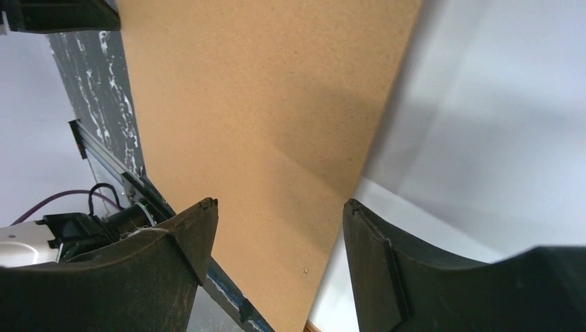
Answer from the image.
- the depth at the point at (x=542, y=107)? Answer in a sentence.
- The point at (x=542, y=107) is at a depth of 10.9 centimetres.
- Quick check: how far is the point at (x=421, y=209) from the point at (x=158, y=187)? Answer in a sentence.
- In the real scene, the point at (x=421, y=209) and the point at (x=158, y=187) are separated by 35.4 centimetres, point to point.
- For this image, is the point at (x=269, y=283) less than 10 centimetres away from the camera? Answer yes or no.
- no
